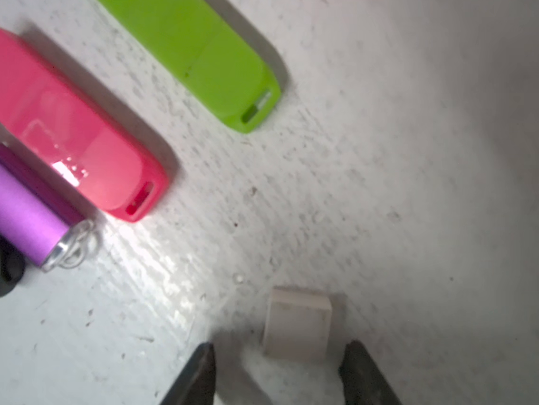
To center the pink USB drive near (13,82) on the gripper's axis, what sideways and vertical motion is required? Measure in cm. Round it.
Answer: Left by 7 centimetres, up by 7 centimetres
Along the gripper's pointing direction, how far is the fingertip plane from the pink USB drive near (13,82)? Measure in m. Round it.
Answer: 0.02 metres
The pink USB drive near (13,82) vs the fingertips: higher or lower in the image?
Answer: Higher
